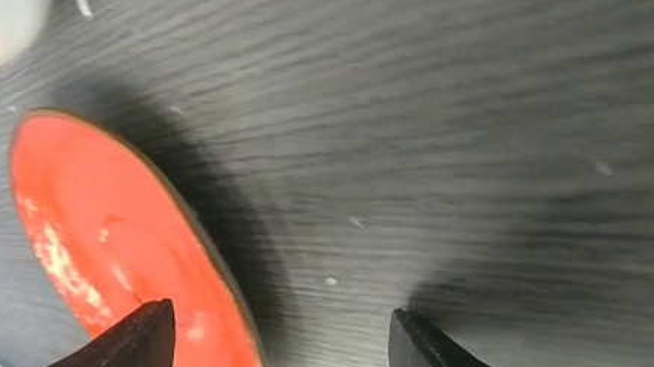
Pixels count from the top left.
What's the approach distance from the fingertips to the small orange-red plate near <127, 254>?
~47mm

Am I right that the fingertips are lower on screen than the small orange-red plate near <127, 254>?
yes

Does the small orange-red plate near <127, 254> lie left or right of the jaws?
left

